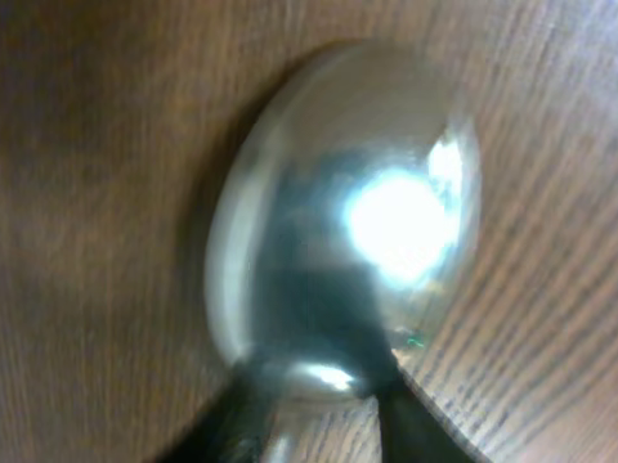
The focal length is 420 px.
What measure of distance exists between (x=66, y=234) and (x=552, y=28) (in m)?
0.09

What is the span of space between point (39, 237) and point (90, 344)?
0.088 feet

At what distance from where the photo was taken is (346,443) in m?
0.10

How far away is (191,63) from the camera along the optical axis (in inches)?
2.57

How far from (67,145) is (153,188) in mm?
16

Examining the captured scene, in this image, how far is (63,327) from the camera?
91 mm

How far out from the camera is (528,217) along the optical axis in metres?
0.07

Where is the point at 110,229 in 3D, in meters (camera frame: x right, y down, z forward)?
(-0.038, 0.000, 0.080)

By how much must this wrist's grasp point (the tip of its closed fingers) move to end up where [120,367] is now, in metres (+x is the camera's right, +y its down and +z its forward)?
(-0.045, -0.003, 0.001)

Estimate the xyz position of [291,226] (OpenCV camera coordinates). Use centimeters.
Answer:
(-0.3, -0.1, 7.3)

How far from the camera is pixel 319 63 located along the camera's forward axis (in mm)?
63

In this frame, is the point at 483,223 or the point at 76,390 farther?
the point at 76,390

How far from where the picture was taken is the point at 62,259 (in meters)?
0.08

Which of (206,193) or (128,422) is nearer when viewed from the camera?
(206,193)

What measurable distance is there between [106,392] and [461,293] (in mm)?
85

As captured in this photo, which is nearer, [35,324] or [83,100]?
[83,100]

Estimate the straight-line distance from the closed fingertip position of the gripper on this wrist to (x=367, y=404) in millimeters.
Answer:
14

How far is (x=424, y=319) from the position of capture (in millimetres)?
84

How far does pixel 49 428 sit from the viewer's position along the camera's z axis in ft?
0.35

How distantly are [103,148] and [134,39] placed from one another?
0.064 ft

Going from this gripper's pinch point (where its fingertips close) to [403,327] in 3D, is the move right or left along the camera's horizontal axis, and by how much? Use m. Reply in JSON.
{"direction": "right", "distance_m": 0.017}

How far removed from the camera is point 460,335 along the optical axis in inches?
3.42

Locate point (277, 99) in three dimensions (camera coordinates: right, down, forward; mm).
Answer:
(-5, -21, 66)
